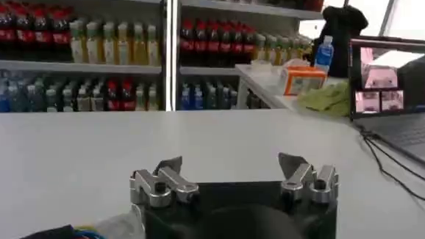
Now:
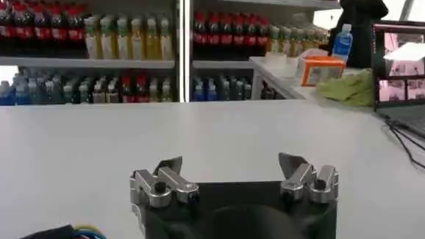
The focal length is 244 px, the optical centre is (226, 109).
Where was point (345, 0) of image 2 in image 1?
[328, 12]
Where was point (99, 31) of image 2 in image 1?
[85, 35]
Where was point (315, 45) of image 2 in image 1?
[300, 55]
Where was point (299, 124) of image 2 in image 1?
[279, 134]
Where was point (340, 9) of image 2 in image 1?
[323, 20]
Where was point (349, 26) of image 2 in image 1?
[330, 38]
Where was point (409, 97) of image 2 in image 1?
[383, 108]
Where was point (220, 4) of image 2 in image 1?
[208, 12]
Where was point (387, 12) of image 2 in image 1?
[366, 25]
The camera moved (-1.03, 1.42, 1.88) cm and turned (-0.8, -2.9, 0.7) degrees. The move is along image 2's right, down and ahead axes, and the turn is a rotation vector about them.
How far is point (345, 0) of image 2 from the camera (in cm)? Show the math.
Match in image 1: (328, 12)
Lens distortion: small
With the camera's turn undone = (328, 12) rotated by (0.8, 2.9, -0.7) degrees = (342, 4)
Shift in y = 4 - 0 = 4 px, too small to triangulate
Depth ≈ 118.8 cm
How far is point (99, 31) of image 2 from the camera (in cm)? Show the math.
Match in image 1: (85, 35)
Lens distortion: small
With the camera's turn undone = (85, 35) rotated by (0.8, 2.9, -0.7) degrees = (100, 35)
Shift in y = 35 - 31 = 4 px, too small to triangulate
Depth ≈ 121.4 cm
